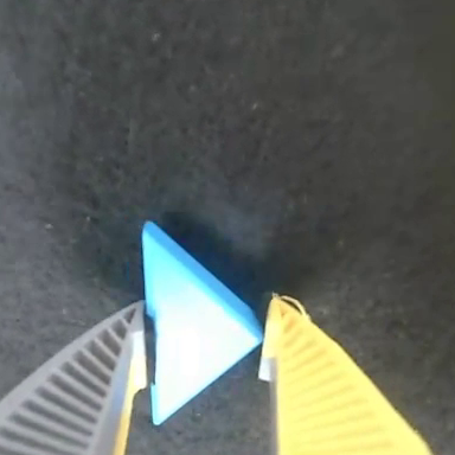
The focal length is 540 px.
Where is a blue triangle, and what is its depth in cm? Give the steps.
Position in the image: (185, 327)
Opposite edges: (152, 323), (255, 316)
Size in the image = √((255 - 152)² + (323 - 316)²) = 103 px
Real size ≈ 2.2 cm
Distance from the camera = focal length × real size / size in the image = 540 × 2.2 / 103 = 11.5 cm
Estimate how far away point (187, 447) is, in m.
0.14
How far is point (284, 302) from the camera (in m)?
0.12
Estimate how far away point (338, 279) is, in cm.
11.5
